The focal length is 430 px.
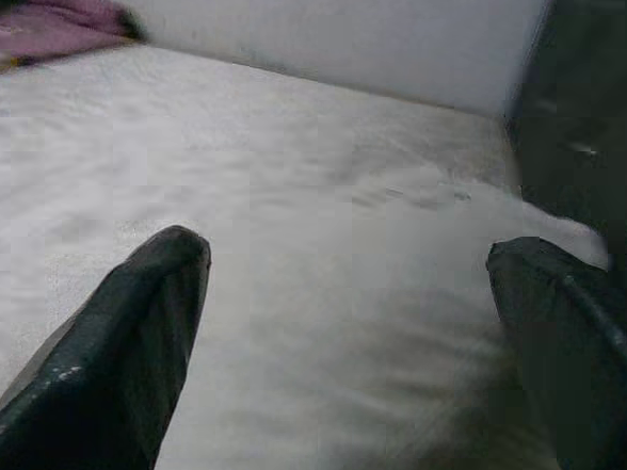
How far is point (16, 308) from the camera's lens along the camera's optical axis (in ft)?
1.552

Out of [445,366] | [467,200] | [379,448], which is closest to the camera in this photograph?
[379,448]

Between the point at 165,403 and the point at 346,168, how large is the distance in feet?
2.634

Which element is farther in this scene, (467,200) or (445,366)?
(467,200)

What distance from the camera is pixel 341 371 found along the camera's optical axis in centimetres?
27.6

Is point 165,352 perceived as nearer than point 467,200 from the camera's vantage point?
Yes

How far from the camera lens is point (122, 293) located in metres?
0.068

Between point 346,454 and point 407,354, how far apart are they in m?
0.080

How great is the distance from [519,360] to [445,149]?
95.2 centimetres

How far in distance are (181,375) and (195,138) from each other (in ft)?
2.833

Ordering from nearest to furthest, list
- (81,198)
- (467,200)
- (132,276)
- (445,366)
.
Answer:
(132,276) → (445,366) → (467,200) → (81,198)

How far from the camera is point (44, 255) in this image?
21.54 inches

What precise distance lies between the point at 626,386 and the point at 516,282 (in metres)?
0.033

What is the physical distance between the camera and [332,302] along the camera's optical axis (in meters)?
0.314

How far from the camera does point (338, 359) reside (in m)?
0.282

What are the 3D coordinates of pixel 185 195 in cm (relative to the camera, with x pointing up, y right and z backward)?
(6.4, -21.0, -71.1)

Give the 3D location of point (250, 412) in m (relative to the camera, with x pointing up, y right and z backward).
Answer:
(-0.100, -0.036, -0.245)

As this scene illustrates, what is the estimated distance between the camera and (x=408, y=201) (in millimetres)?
461

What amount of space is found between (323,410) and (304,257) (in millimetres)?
128

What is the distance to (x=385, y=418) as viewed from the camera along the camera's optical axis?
25.8 cm

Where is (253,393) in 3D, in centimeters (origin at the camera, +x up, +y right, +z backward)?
(-9.3, -3.5, -25.4)

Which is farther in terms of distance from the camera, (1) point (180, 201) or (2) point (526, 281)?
(1) point (180, 201)

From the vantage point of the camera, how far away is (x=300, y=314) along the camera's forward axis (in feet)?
0.988
